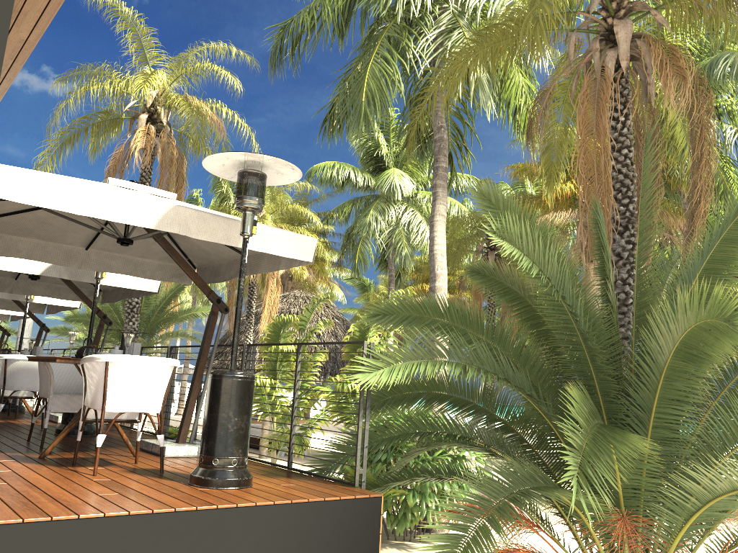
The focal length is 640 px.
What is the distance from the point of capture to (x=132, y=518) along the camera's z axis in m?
3.14

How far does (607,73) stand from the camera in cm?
768

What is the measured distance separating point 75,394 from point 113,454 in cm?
68

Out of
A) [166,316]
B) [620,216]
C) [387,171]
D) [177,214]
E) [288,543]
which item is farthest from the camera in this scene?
[387,171]

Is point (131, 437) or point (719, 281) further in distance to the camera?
point (131, 437)

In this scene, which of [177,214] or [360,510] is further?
[177,214]

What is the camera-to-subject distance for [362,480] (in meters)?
4.37

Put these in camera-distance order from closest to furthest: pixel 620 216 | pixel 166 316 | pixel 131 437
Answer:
1. pixel 131 437
2. pixel 620 216
3. pixel 166 316

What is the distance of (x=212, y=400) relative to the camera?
4.08 metres

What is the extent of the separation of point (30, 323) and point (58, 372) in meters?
16.0

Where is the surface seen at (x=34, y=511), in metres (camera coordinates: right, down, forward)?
(-1.57, 1.16, 3.01)

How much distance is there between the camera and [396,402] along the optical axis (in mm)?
6366

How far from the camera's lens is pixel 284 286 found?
3016cm

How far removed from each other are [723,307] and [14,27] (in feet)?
16.0

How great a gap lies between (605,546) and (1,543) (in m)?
4.31

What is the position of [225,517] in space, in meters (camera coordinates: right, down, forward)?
(-0.77, 1.37, 3.45)

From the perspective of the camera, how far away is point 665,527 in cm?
468

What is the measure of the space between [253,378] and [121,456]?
5.72ft

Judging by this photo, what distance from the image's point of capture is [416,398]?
6253 mm

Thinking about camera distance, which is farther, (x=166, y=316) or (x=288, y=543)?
(x=166, y=316)

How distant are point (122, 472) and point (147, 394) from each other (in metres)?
0.54

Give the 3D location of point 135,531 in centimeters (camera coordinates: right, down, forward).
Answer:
(-115, 132, 314)

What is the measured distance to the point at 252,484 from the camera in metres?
4.13
